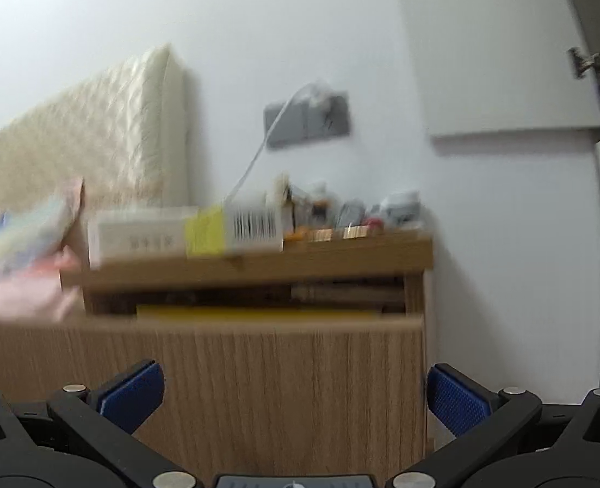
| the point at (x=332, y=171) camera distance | 77.1cm. |
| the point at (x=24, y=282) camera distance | 50.0cm. |
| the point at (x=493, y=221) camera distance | 67.3cm. |
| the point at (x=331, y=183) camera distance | 77.2cm. |
